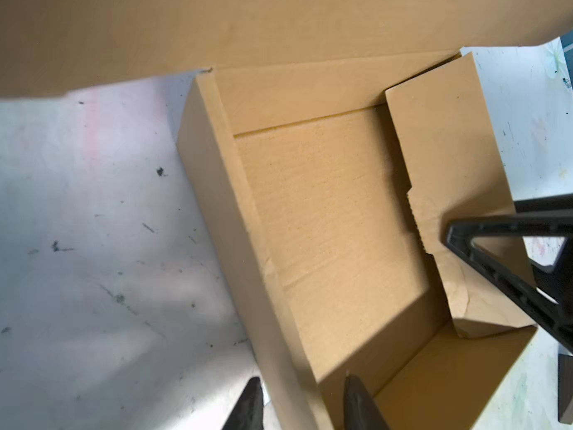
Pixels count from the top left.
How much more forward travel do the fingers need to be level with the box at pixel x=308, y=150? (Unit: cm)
8.6 centimetres.

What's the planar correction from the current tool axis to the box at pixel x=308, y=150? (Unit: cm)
0.3 centimetres to the right / 5.2 centimetres up.

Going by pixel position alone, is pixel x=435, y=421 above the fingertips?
Nope.

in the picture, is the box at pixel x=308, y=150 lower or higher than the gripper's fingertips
Higher.

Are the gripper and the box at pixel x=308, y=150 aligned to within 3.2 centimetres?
Nope.

